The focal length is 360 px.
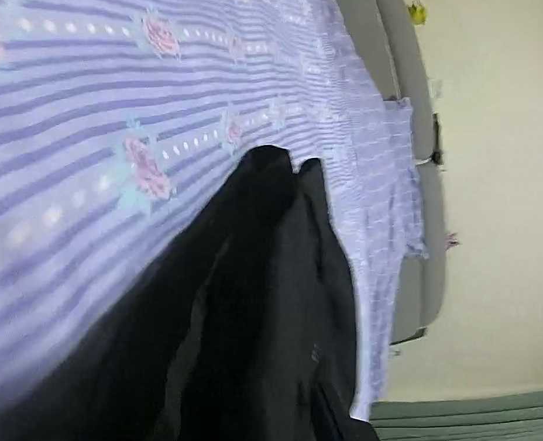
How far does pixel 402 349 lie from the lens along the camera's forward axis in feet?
6.870

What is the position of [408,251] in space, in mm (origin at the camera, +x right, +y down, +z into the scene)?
(625, 118, 1547)

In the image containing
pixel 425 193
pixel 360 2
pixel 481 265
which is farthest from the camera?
pixel 481 265

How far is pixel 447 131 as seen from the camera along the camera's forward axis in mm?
1719

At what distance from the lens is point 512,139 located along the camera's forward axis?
1622 mm

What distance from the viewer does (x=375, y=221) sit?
1.137 m

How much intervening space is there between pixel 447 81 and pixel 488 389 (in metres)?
1.979

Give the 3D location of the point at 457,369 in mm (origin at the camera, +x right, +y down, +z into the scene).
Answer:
(1269, 919, 2007)

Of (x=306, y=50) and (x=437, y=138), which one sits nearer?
(x=306, y=50)

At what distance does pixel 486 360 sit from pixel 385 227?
60.12 inches

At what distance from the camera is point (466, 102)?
164.5 cm

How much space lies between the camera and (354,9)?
133.6 cm

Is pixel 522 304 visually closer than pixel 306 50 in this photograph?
No

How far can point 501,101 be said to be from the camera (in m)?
1.587

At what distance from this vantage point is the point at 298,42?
30.8cm

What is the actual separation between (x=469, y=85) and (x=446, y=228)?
81.4 centimetres

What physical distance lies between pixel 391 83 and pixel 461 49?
0.612 meters
